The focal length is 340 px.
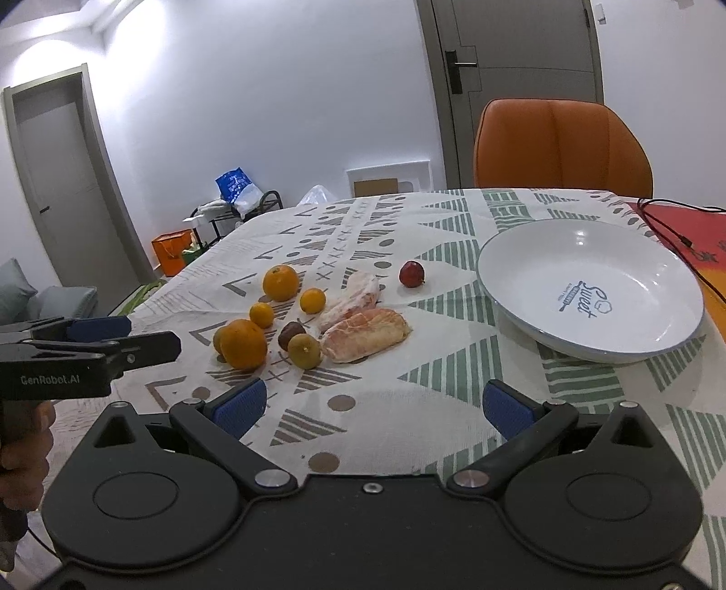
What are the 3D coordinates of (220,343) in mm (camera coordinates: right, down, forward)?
(-129, 37, 264)

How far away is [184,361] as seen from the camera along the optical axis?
0.290 meters

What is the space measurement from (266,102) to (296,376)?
189.4 cm

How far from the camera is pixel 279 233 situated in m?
0.533

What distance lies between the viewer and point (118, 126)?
1841 mm

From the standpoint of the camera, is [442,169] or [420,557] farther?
[442,169]

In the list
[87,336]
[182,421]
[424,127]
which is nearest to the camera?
[182,421]

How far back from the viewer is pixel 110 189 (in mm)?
1937

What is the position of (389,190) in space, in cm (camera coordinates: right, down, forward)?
(8.7, -58.1, 175.1)

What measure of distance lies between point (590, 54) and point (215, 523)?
194.8 cm

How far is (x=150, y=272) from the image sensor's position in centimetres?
240.4

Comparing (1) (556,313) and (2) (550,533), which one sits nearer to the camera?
(2) (550,533)

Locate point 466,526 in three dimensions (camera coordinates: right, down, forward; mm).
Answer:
(15, 36, 44)

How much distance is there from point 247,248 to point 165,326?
0.652 ft

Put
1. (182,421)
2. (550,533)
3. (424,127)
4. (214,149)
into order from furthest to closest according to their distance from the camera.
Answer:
(214,149)
(424,127)
(182,421)
(550,533)

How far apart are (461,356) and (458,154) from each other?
1604mm

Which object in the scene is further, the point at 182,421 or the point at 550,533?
the point at 182,421

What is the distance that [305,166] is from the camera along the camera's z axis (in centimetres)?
182.1

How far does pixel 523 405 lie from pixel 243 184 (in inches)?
82.47

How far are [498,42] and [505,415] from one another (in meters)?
1.765

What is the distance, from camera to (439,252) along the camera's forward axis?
36.0cm

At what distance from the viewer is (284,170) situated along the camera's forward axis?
1.859 meters

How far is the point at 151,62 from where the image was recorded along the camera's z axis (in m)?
1.516
